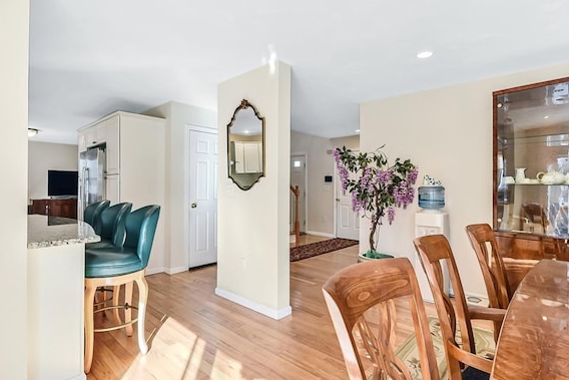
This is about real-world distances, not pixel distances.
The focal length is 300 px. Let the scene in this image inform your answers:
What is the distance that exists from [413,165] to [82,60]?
3.54 metres

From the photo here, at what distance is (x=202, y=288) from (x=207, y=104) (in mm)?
2469

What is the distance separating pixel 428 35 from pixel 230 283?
2.83 m

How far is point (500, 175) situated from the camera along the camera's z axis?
2897 millimetres

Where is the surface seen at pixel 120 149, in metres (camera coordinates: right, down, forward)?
(-2.18, -0.53, 3.92)

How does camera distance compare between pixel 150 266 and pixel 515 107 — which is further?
pixel 150 266

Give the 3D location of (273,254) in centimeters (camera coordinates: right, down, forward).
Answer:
(-10, 60, 273)

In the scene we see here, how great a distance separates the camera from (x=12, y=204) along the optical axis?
1.41 meters

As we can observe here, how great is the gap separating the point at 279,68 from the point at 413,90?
1715 millimetres

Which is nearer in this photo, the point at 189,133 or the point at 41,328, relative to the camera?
the point at 41,328

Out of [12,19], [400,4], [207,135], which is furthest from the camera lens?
[207,135]

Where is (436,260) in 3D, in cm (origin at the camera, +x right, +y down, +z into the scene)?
(60, 28, 118)

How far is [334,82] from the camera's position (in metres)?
3.25

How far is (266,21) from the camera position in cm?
206

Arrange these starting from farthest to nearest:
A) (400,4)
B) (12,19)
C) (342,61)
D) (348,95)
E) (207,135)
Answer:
(207,135)
(348,95)
(342,61)
(400,4)
(12,19)

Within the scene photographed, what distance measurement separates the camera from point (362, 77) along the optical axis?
3117mm

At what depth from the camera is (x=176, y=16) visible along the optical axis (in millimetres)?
2002

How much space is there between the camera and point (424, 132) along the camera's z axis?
3494 millimetres

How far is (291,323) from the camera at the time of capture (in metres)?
2.59

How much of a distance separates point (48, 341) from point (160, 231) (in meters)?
2.60

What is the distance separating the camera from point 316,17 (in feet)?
6.62

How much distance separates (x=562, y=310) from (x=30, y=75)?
14.4 ft

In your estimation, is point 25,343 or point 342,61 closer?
point 25,343
